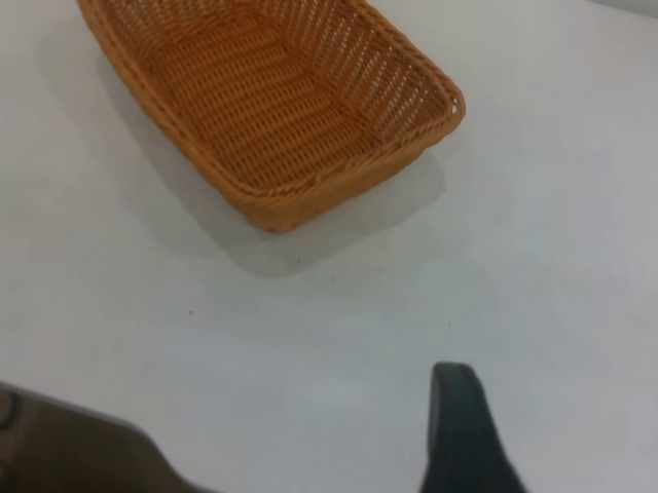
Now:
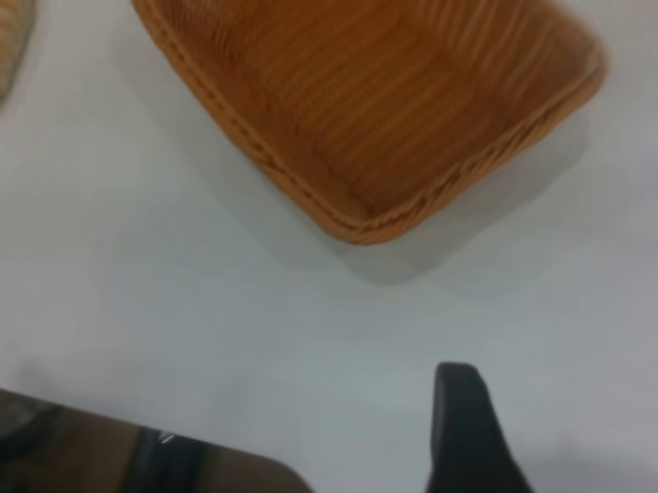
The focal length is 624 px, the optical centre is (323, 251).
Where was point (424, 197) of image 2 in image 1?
[313, 179]
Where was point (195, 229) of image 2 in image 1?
[89, 207]
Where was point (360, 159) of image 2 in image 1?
[257, 169]
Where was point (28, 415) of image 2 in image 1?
out of view
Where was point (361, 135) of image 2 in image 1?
[260, 150]
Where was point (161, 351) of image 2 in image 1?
[32, 312]
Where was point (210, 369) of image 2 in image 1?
[81, 332]
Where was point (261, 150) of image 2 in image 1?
[175, 126]
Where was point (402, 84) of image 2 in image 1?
[300, 119]
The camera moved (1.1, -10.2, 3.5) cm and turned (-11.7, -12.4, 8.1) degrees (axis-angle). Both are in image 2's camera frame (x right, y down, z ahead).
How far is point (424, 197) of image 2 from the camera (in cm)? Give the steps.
Same point in image 1: (313, 179)
Lens distortion: small
Without the rotation = (313, 179) rotated by (11.7, 12.4, -8.1) degrees = (432, 34)
Disparity in y = 34 − 197 = -163 px
Pixels from centre = 34 − 251 = -217 px
Depth = (focal length × move down − pixels from centre × move ahead) / disparity = (624 × (-10.2) − (-217) × 3.5) / (-163) = (-6364.8 − (-759.5)) / (-163) = -5605.3 / (-163) = 34.4 cm
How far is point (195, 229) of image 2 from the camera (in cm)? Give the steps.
Same point in image 1: (89, 207)
Lens distortion: small
Without the rotation = (89, 207) rotated by (11.7, 12.4, -8.1) degrees = (216, 105)
Disparity in y = 105 − 229 = -124 px
Pixels from centre = 105 − 251 = -146 px
Depth = (focal length × move down − pixels from centre × move ahead) / disparity = (624 × (-10.2) − (-146) × 3.5) / (-124) = (-6364.8 − (-511)) / (-124) = -5853.8 / (-124) = 47.2 cm
